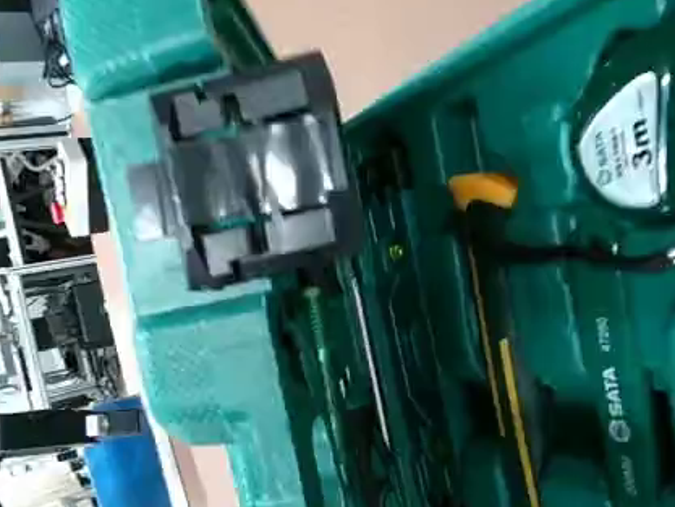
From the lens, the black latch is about five inches away.
